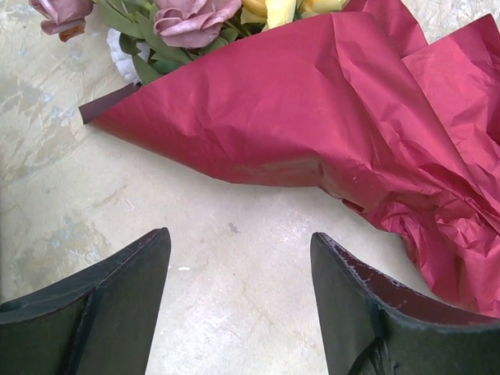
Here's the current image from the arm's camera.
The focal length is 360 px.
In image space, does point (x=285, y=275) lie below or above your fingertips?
Below

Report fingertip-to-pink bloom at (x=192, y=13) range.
Around 141 mm

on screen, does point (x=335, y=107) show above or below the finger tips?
Above

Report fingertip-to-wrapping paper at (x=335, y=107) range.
Around 109 mm

